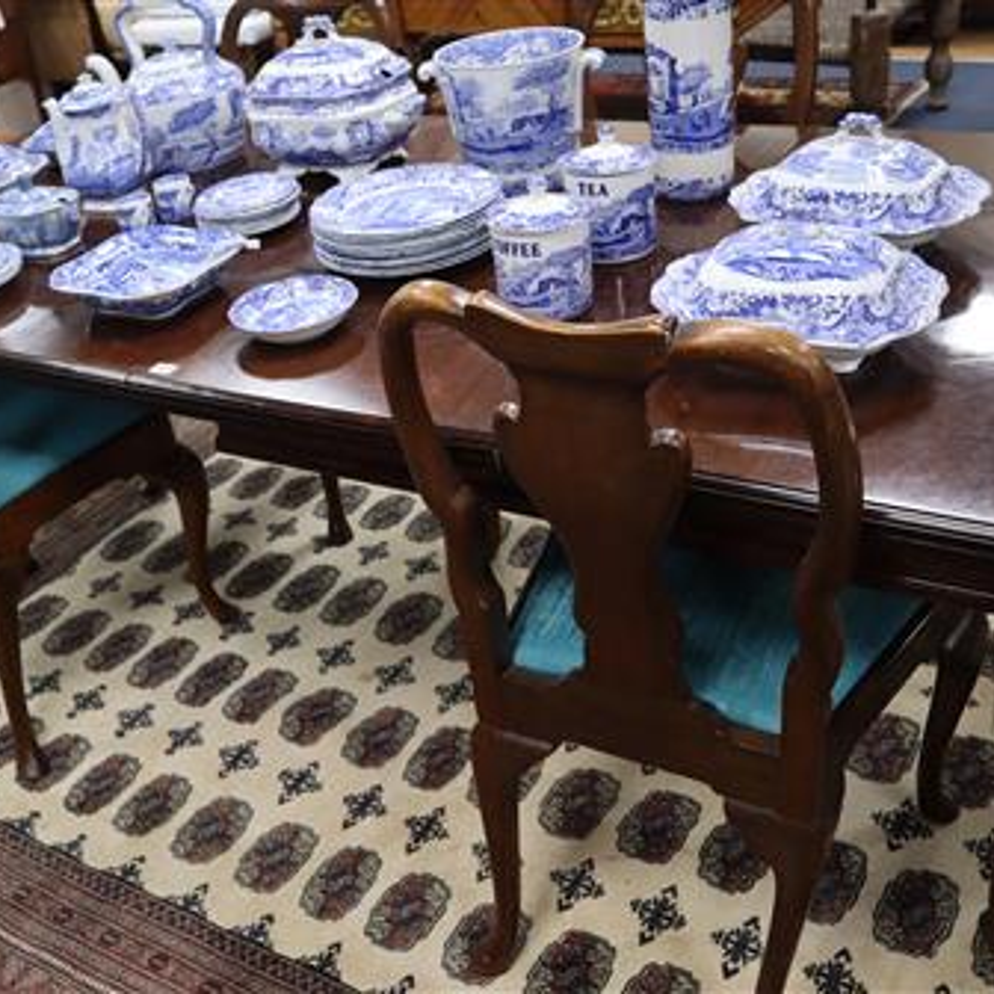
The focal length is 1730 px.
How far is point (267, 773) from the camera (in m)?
2.61
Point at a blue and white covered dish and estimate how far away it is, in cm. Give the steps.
Pixel: (809, 288)
Edge pixels: (664, 273), (942, 300)
Size in the image = √((942 - 664)² + (300 - 273)²) = 279 px
Actual size ≈ 30.0 cm
Depth = focal length × actual size / size in the image = 1730 × 30.0 / 279 = 186.0 cm
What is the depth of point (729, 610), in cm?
196.0
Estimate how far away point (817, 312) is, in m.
1.82
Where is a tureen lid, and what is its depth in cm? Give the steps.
Pixel: (800, 261)
Edge pixels: (702, 261), (900, 258)
Size in the image = √((900 - 702)² + (261 - 258)²) = 198 px
Actual size ≈ 21.5 cm
Depth = focal length × actual size / size in the image = 1730 × 21.5 / 198 = 187.9 cm
